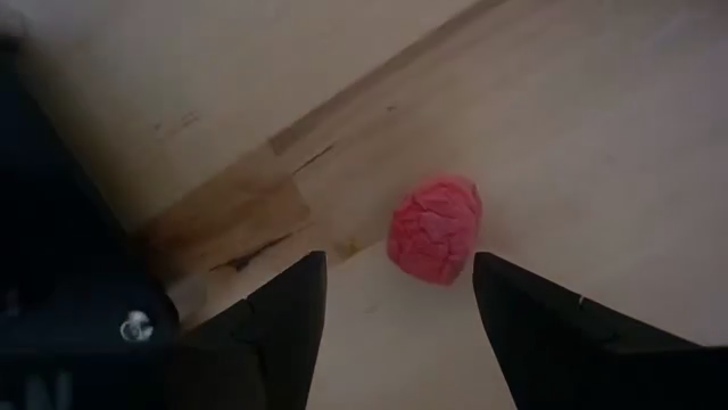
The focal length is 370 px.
gap between jaw tips and the crinkled pink-red toy fruit seen at (433, 229)?

~1.6 centimeters

